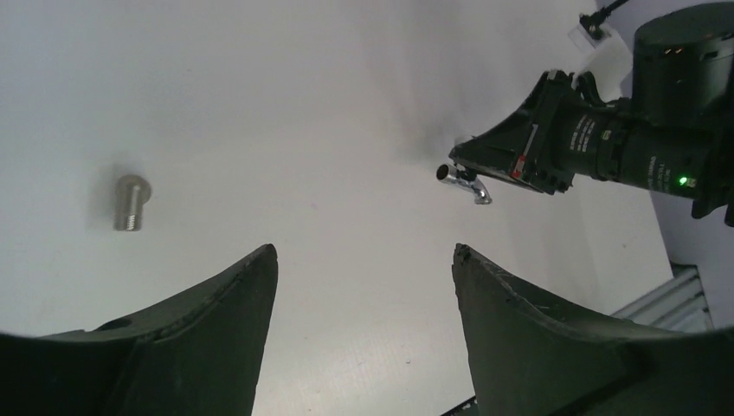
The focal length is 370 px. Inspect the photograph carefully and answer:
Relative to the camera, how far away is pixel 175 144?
0.335 metres

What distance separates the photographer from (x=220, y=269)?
1.105 ft

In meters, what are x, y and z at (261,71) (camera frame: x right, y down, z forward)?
(-0.109, -0.140, 0.376)

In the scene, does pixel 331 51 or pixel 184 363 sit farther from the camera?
pixel 331 51

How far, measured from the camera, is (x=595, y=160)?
287 millimetres

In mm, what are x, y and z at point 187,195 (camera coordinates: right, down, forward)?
(-163, -12, 333)

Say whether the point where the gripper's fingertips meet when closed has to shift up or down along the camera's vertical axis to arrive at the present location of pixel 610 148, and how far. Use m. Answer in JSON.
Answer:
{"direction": "up", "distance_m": 0.063}

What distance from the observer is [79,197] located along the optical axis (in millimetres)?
300

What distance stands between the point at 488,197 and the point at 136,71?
0.389 metres

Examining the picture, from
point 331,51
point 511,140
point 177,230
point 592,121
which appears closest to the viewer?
point 592,121

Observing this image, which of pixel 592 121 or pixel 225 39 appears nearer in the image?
pixel 592 121

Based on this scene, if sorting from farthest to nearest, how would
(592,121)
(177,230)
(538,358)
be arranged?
(177,230)
(592,121)
(538,358)

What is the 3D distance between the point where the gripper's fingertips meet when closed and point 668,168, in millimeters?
230

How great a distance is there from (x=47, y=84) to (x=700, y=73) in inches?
18.25

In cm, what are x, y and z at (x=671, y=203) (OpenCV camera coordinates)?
(52.1, -1.0, 63.5)

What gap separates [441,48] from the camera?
0.476m

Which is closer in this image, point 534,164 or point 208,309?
point 208,309

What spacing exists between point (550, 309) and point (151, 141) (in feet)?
1.141

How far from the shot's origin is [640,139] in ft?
0.848

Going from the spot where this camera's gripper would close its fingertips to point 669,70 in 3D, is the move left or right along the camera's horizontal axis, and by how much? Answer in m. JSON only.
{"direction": "right", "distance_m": 0.180}

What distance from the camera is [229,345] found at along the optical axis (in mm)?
98

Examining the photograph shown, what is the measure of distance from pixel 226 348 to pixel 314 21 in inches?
15.60

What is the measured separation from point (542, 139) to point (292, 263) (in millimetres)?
251

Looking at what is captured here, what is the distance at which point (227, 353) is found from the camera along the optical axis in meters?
0.096

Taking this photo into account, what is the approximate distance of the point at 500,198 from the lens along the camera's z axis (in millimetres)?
484

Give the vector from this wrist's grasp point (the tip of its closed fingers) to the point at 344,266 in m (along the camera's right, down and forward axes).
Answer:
(-0.024, 0.041, 0.236)

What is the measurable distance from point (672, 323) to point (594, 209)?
244mm
